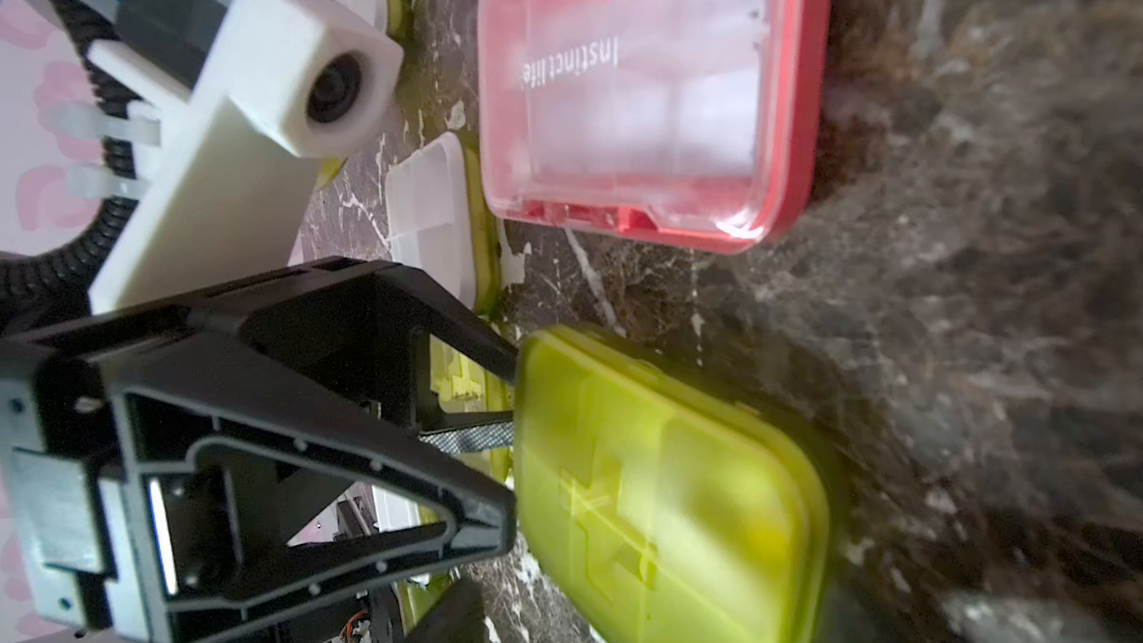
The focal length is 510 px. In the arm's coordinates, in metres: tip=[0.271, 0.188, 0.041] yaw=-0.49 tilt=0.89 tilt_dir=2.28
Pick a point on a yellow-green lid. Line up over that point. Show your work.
Yellow-green lid: pixel (672, 498)
Going straight down, the gripper lands at: (700, 575)
Gap right in the picture ~ -0.007 m
Gap up in the picture ~ 0.012 m
Picture right, in the arm's axes = (cos(yaw), sin(yaw)) = (cos(-0.49), sin(-0.49)) = (0.882, -0.471)
Picture up, in the arm's axes = (-sin(yaw), cos(yaw)) = (0.471, 0.882)
Move = gap right * picture right + gap up * picture up = -0.007 * (0.882, -0.471) + 0.012 * (0.471, 0.882) = (-0.001, 0.014) m
Goal = tip + move = (0.271, 0.188) + (-0.001, 0.014) = (0.270, 0.202) m
Distance to move = sqrt((-0.001)**2 + 0.014**2) = 0.014 m
Lined up before moving (within 0.02 m)? 0.014 < 0.02, so yes
